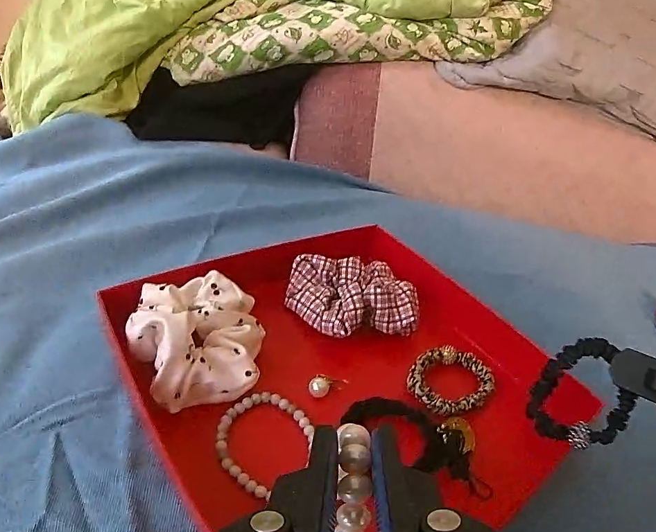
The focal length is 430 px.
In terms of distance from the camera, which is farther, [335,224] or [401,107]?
[401,107]

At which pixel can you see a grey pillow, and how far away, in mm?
[623,45], 517 mm

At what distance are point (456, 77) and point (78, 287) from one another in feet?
1.700

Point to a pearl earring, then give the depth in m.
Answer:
(317, 386), 0.237 m

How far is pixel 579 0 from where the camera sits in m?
0.504

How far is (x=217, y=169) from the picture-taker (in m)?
0.471

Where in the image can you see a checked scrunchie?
[352, 294]

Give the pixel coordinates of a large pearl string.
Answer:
(352, 488)

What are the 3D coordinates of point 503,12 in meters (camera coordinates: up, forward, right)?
(0.370, 0.491, 0.236)

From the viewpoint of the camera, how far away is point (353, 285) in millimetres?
280

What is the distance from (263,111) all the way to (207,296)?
0.406 m

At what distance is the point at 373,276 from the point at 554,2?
55.3 cm

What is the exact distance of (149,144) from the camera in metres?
0.500

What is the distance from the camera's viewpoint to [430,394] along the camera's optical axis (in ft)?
0.797

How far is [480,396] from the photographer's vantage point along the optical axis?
0.246 meters

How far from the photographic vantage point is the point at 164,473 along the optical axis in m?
0.182

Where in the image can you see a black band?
[415,419]

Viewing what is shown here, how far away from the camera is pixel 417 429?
227 millimetres

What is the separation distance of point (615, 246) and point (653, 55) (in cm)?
37.8

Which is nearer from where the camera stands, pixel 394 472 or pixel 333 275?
pixel 394 472

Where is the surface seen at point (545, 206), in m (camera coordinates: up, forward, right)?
(0.098, 0.581, 0.323)

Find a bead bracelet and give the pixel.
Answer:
[259, 440]

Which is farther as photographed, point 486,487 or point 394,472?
point 486,487
